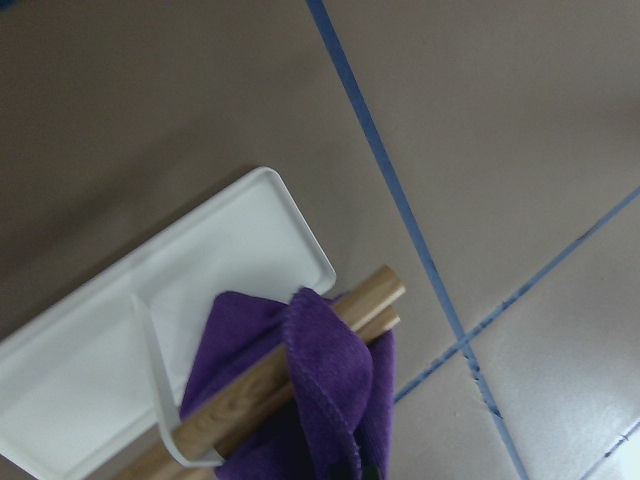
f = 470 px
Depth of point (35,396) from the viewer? 29.3 centimeters
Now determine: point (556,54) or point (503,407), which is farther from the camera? Point (503,407)
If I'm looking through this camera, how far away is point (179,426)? 18.1 centimeters
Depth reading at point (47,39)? 23.7 centimeters
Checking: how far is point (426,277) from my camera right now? 40.9 centimeters
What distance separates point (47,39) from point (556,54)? 37.3 centimeters
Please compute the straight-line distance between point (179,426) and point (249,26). 22.3 centimeters
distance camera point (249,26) 27.8 centimeters
